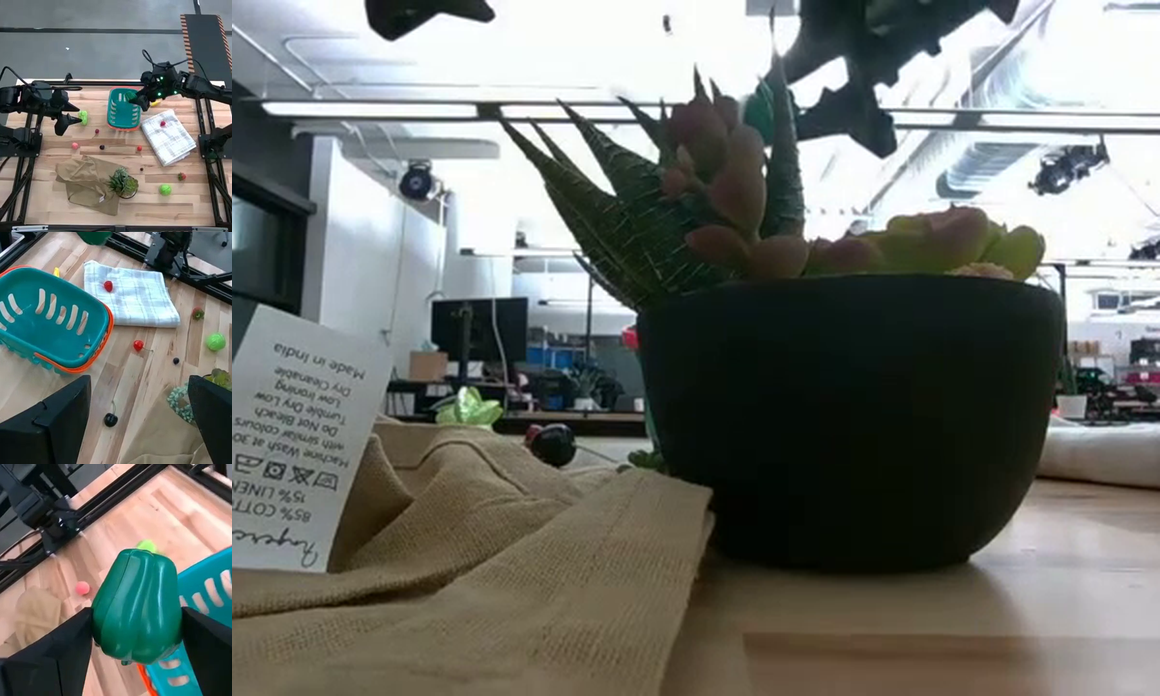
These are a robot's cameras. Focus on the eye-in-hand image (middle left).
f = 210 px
Input: what's the side-to-side gap from the fingers to the teal basket seen at (2, 290)
I need it in mm. Positive means right.
Output: -246
Input: Find the depth of the teal basket seen at (2, 290). I need it in mm.
Output: 396
Input: For the teal basket seen at (2, 290), give the up-or-down offset from the gripper's boresight in the wrist image. I need it in mm. Positive means down.
Output: -27
